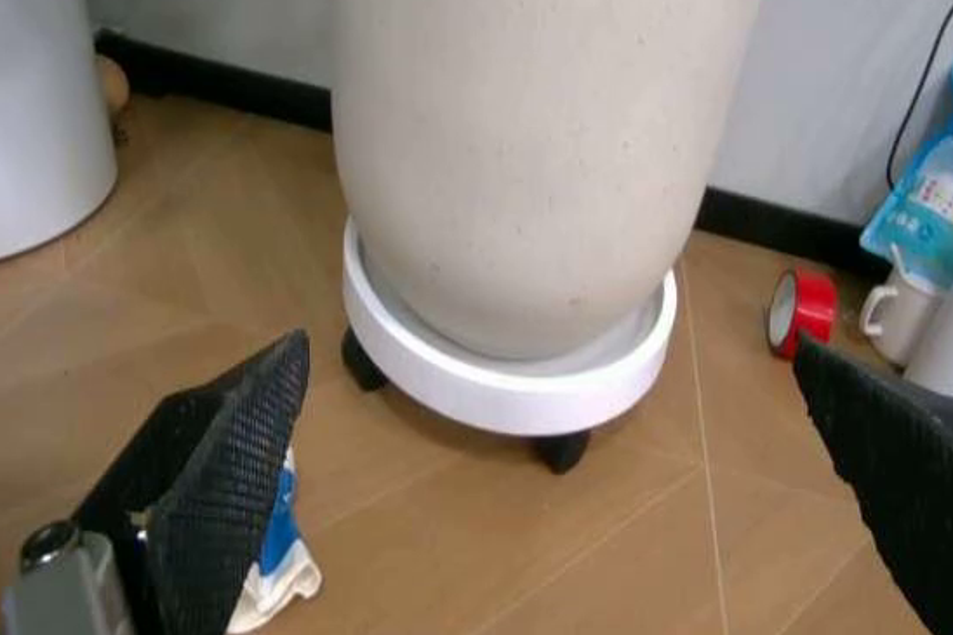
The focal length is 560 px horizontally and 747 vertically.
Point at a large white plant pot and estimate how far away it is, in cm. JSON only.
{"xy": [531, 147], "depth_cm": 42.1}
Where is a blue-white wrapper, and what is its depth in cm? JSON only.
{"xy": [277, 550], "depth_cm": 47.1}
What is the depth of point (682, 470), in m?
0.644
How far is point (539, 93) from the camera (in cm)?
40.1
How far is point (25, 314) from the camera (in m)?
0.659
